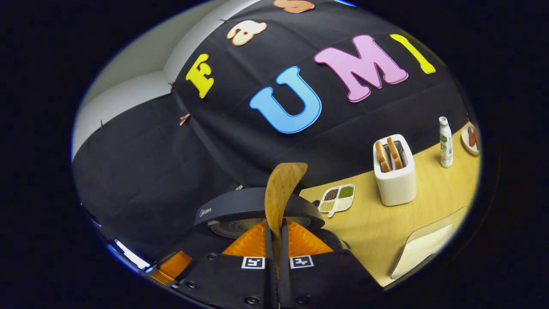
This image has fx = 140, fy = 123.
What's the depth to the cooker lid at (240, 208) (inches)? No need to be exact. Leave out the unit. 5
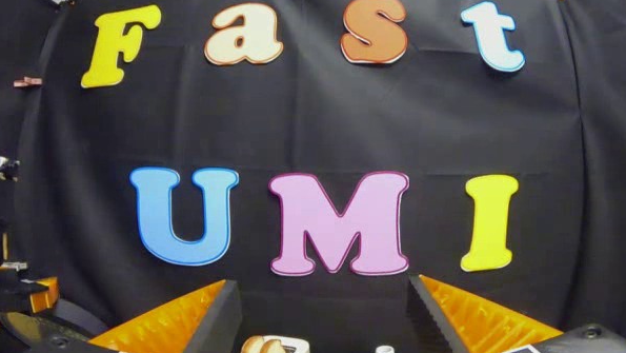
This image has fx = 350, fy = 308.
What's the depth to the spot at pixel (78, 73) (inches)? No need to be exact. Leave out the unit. 36
